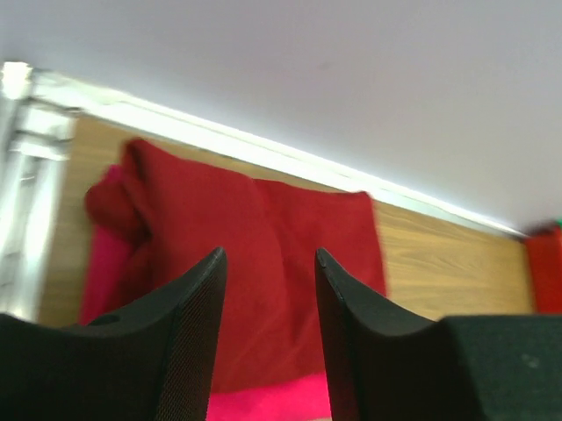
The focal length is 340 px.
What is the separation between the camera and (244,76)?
0.936 ft

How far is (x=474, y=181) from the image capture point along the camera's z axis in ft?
1.634

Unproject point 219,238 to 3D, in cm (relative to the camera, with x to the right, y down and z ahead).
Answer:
(-4.8, 1.8, 26.0)

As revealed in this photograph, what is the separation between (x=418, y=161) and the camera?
441 millimetres

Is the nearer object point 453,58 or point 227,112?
point 453,58

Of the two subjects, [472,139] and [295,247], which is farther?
[472,139]

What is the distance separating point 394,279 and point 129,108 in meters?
0.377

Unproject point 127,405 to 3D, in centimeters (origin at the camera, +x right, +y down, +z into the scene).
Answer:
(-2.9, 3.6, 6.4)

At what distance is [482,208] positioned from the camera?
623 millimetres

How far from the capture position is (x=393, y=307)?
3.36 inches

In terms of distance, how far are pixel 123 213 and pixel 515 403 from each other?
0.251m

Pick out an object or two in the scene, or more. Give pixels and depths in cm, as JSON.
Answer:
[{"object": "folded dark red cloth t-shirt", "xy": [299, 219], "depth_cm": 32.2}, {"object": "light brown wooden table", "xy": [448, 263], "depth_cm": 55.3}, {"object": "pale wall", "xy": [350, 70], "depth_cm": 27.6}, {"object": "silver metal rail", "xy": [26, 175], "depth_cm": 25.6}, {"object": "folded magenta-pink cloth t-shirt", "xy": [99, 263], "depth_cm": 23.6}]

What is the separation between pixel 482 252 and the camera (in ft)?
2.071

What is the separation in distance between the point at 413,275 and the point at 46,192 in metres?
0.445

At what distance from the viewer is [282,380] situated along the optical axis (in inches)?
11.65

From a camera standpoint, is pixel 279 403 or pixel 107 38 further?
pixel 279 403

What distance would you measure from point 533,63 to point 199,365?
314mm

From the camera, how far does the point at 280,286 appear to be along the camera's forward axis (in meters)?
0.285
